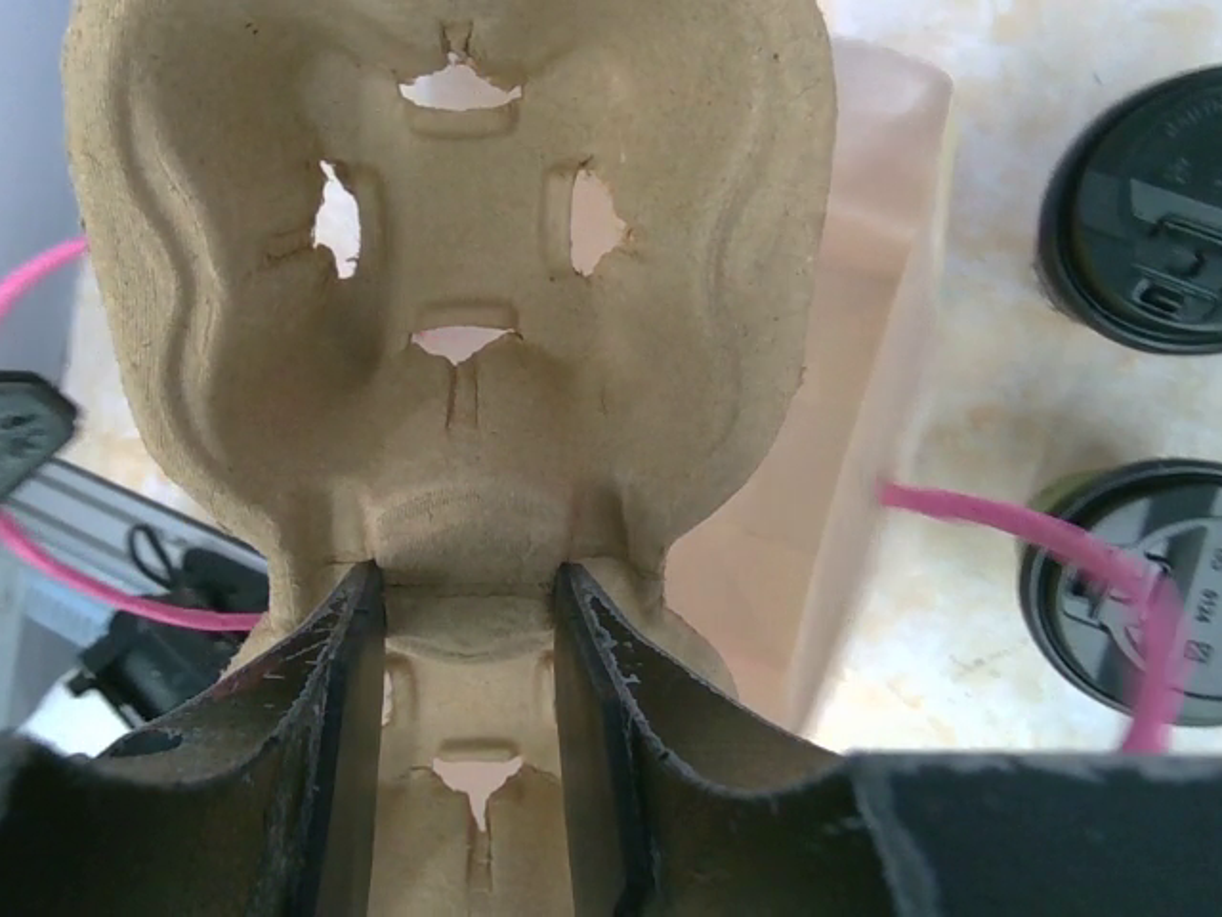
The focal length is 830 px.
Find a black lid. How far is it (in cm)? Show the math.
Location: (1173, 209)
Endpoints: (1172, 79), (1172, 352)
Span in pixels = 352 - 79 = 273 px
Physical span ≈ 8.5 cm
Distance = focal length × physical span / span in pixels = 830 × 8.5 / 273 = 25.8 cm
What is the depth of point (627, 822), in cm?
6.6
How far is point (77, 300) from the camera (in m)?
0.606
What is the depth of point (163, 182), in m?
0.113
